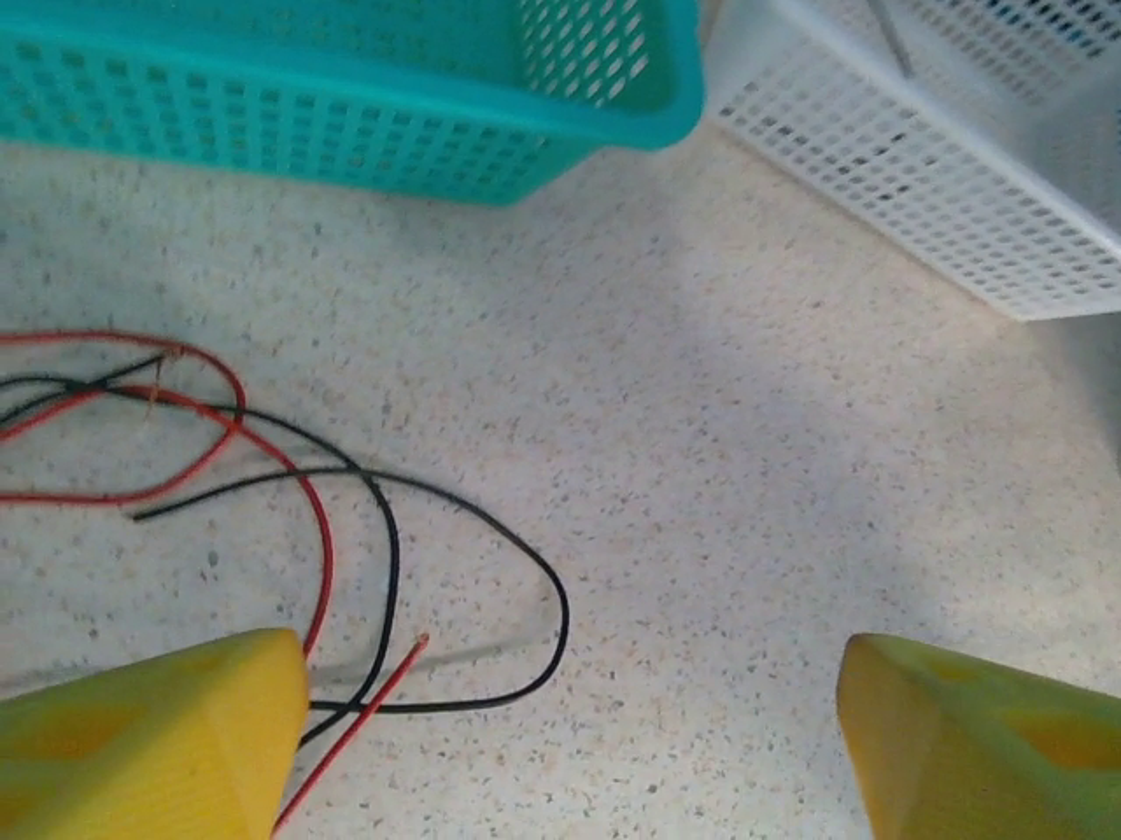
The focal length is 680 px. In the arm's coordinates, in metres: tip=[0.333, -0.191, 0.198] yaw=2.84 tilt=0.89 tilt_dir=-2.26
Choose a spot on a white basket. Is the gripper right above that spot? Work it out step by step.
White basket: at (983, 156)
Spot straight below the gripper: (366, 657)
Error right in the image: about 0.242 m
Error up in the image: about 0.222 m
Image right, in the arm's axes = (cos(yaw), sin(yaw)) = (cos(2.84), sin(2.84)) = (-0.955, 0.297)
Image up, in the arm's axes = (-sin(yaw), cos(yaw)) = (-0.297, -0.955)
Move = error right * image right + error up * image up = 0.242 * (-0.955, 0.297) + 0.222 * (-0.297, -0.955) = (-0.297, -0.140) m
Target = tip + move = (0.333, -0.191) + (-0.297, -0.140) = (0.036, -0.331) m
Length of the move = sqrt((-0.297)^2 + (-0.140)^2) = 0.328 m
Lined up (within 0.02 m)? 0.328 >= 0.02, so no
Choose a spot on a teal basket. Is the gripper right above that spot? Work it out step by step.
Teal basket: at (468, 100)
Spot straight below the gripper: (366, 657)
Error right in the image: about -0.001 m
Error up in the image: about 0.163 m
Image right, in the arm's axes = (cos(yaw), sin(yaw)) = (cos(2.84), sin(2.84)) = (-0.955, 0.297)
Image up, in the arm's axes = (-sin(yaw), cos(yaw)) = (-0.297, -0.955)
Move = error right * image right + error up * image up = -0.001 * (-0.955, 0.297) + 0.163 * (-0.297, -0.955) = (-0.047, -0.156) m
Target = tip + move = (0.333, -0.191) + (-0.047, -0.156) = (0.286, -0.347) m
Length of the move = sqrt((-0.047)^2 + (-0.156)^2) = 0.163 m
Lined up (within 0.02 m)? 0.163 >= 0.02, so no
